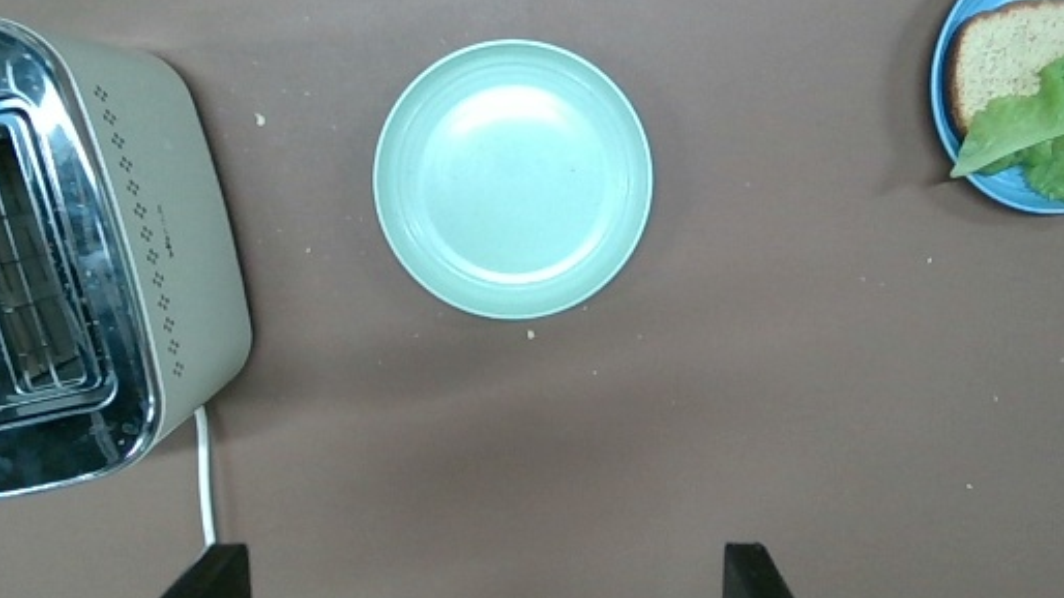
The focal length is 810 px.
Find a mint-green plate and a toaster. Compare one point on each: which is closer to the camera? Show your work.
Mint-green plate: pixel (514, 170), depth ≈ 58.8 cm
Toaster: pixel (58, 150), depth ≈ 40.2 cm
Compare the depths: 40.2 < 58.8
Closer to the camera: toaster
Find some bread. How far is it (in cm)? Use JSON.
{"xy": [1015, 40], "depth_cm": 57.8}
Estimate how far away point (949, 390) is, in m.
0.635
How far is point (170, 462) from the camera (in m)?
0.616
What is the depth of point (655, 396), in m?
0.625
